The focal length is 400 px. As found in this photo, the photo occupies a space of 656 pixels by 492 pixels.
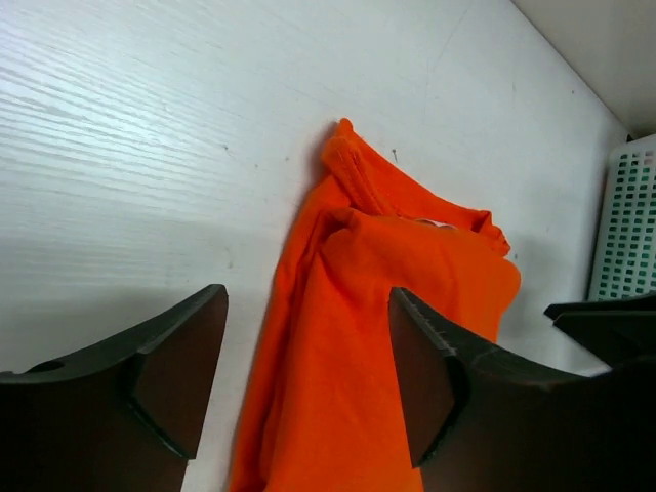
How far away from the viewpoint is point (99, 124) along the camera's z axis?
164 mm

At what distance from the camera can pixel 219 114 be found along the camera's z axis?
195 millimetres

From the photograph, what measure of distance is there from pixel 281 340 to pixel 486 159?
236 millimetres

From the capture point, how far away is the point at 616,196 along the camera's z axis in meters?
0.492

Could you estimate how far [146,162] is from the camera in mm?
177

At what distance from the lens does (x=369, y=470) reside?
0.230 meters

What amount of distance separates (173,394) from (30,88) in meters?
0.131

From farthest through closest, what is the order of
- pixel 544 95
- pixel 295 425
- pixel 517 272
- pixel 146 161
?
pixel 544 95 → pixel 517 272 → pixel 295 425 → pixel 146 161

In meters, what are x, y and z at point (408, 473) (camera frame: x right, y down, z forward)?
(0.054, 0.136, 0.244)

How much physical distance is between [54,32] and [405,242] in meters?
0.177

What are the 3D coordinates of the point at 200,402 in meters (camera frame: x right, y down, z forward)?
(-0.036, 0.046, 0.120)

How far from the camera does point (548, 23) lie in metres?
0.357

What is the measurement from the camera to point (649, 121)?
50.2 centimetres

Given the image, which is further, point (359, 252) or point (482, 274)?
point (482, 274)

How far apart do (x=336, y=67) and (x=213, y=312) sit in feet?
0.550

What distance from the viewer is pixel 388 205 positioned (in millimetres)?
232

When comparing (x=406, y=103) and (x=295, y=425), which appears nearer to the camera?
(x=295, y=425)
